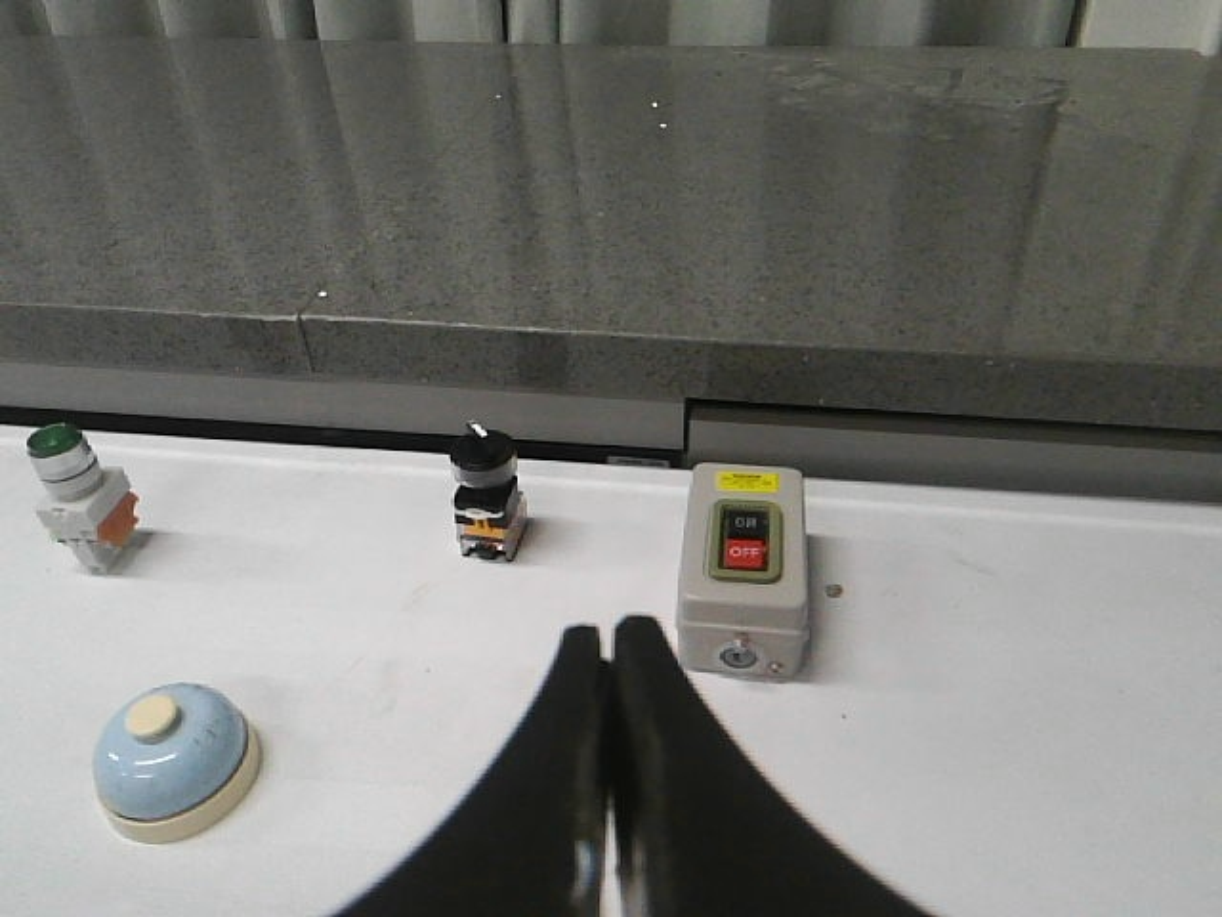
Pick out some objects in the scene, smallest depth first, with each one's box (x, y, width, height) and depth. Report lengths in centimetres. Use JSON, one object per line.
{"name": "light blue round button", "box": [94, 684, 154, 137], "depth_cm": 37.7}
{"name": "gray box with red switch", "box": [678, 462, 132, 218], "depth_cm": 41.4}
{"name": "white block with green cap", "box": [27, 422, 110, 151], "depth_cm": 48.1}

